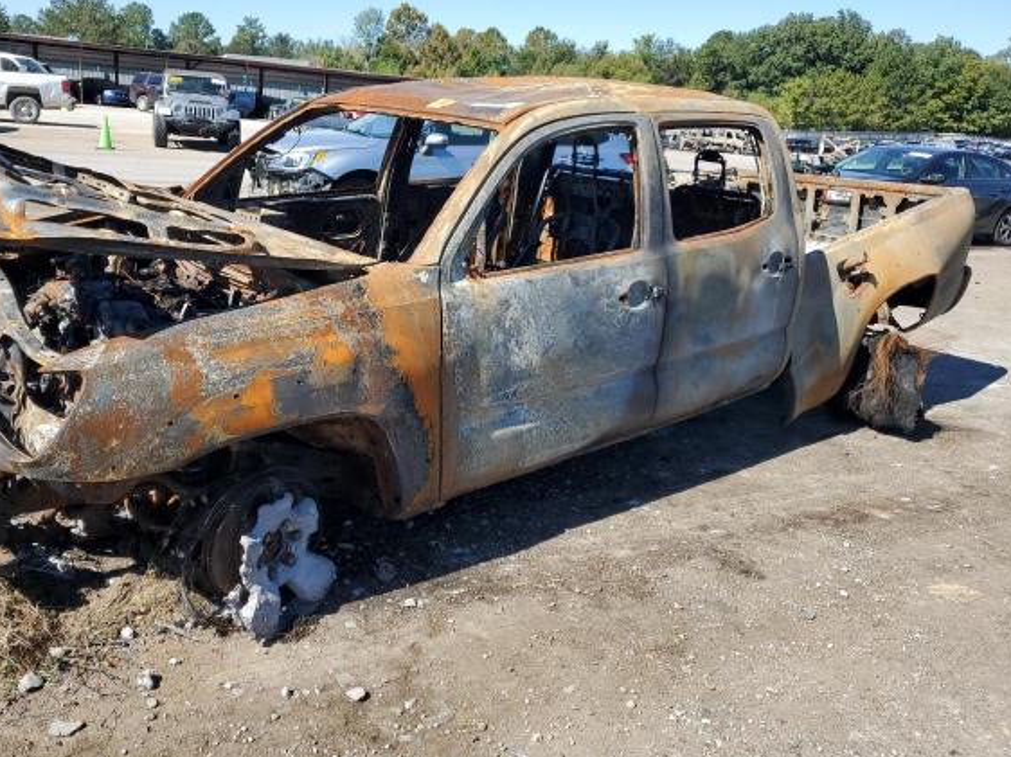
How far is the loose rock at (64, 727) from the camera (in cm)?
282.2
